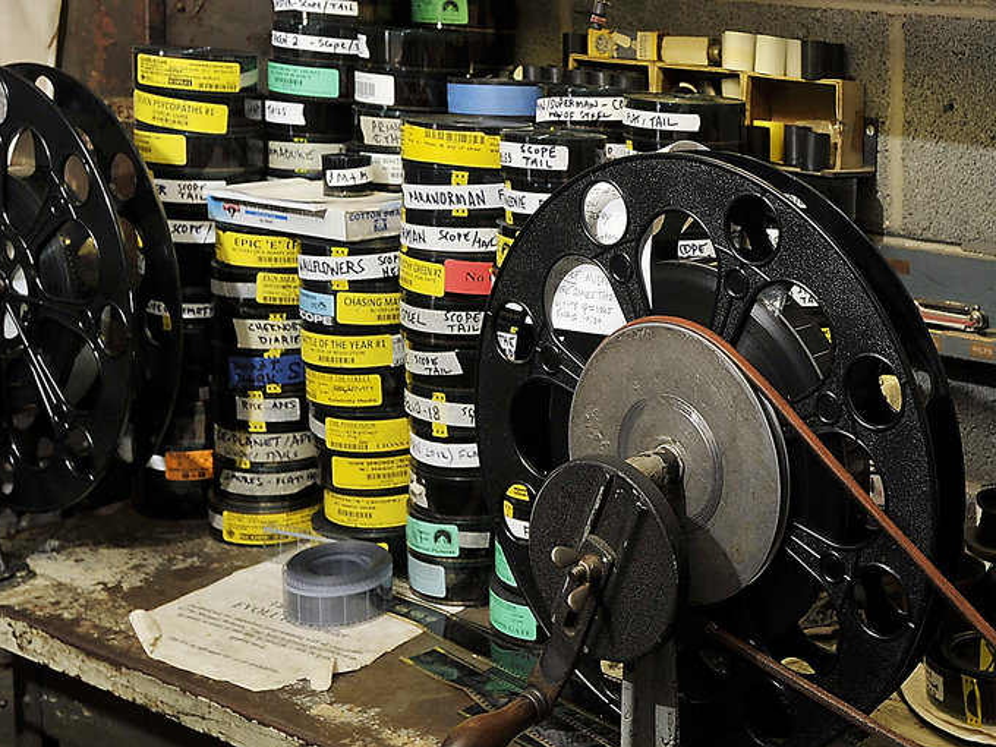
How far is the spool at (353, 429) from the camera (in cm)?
193.9
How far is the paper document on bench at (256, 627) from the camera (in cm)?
178.4
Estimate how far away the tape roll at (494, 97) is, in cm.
189.7
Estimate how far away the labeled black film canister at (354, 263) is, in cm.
189.8
